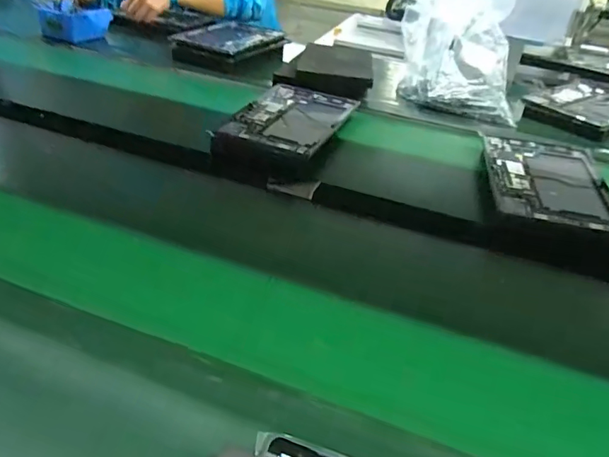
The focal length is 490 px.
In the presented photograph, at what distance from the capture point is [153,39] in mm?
1299

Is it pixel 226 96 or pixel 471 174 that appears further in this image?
pixel 226 96

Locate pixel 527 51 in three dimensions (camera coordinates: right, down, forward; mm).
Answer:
(618, -493, 1375)

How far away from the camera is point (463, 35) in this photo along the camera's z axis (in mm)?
1003

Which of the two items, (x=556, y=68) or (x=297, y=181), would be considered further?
(x=556, y=68)

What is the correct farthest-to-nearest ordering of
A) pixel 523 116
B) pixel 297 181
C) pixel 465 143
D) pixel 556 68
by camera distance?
pixel 556 68 > pixel 523 116 > pixel 465 143 > pixel 297 181

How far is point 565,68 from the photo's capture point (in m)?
1.32

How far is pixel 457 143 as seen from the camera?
0.87 meters

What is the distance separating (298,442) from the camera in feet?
1.11

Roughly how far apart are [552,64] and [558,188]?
0.77 meters

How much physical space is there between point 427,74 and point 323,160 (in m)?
0.30

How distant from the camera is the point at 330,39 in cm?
148.5

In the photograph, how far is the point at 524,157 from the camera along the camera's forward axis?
2.570 feet

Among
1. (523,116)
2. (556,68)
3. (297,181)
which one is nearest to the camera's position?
(297,181)

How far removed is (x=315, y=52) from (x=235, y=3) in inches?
12.18

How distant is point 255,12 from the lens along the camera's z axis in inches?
50.18

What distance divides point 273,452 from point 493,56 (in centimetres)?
95.6

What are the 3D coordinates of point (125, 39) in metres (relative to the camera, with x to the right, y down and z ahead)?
(-0.473, -0.497, 1.268)

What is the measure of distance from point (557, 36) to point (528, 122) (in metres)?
0.30

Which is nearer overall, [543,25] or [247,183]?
[247,183]

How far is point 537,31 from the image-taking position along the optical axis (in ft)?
3.60

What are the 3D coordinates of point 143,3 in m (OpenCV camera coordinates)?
(-0.379, -0.531, 1.134)

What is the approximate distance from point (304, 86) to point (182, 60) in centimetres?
34.5
